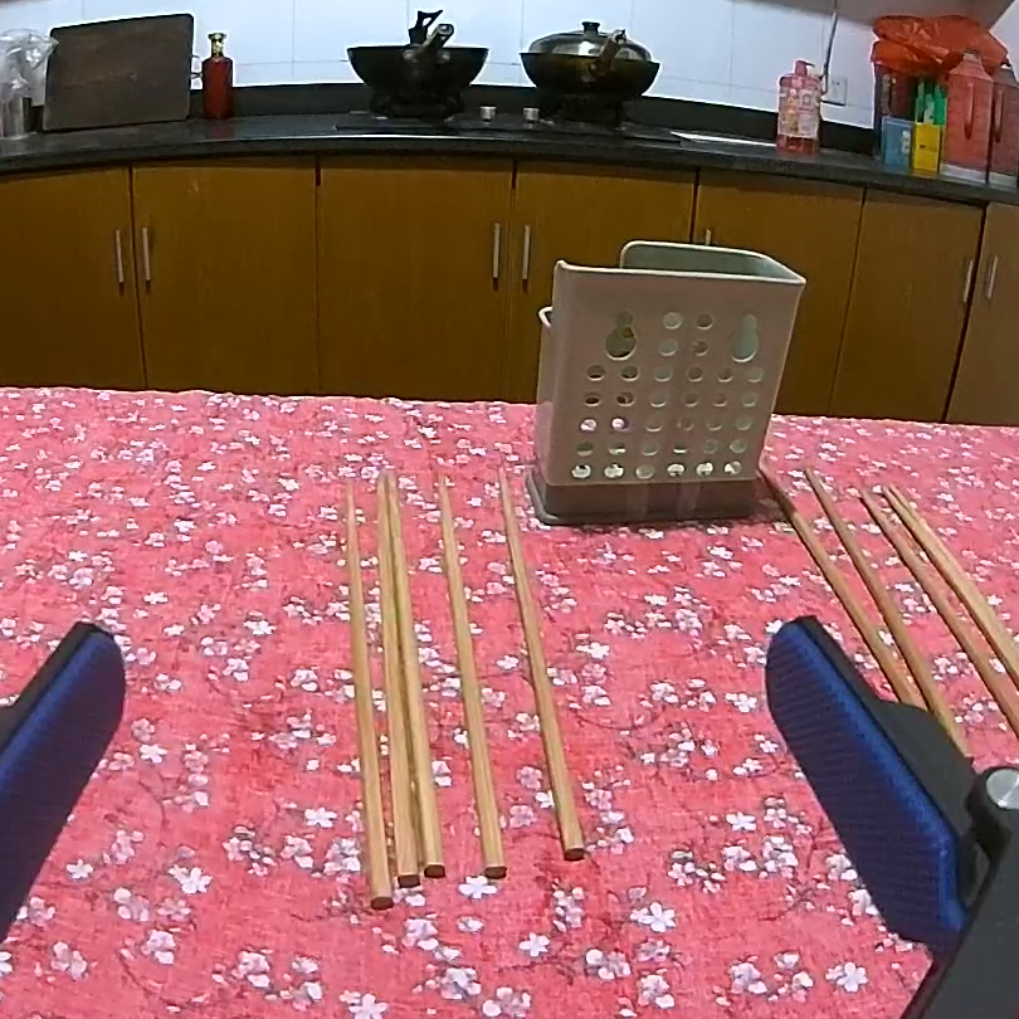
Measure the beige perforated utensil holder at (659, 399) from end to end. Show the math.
Real size ≈ 15.6 cm
Endpoints: (656, 521), (676, 243)
Size in the image = √((676 − 656)² + (521 − 243)²) = 279 px
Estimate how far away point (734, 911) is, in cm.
19.6
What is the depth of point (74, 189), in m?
1.377
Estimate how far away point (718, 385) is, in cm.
38.9
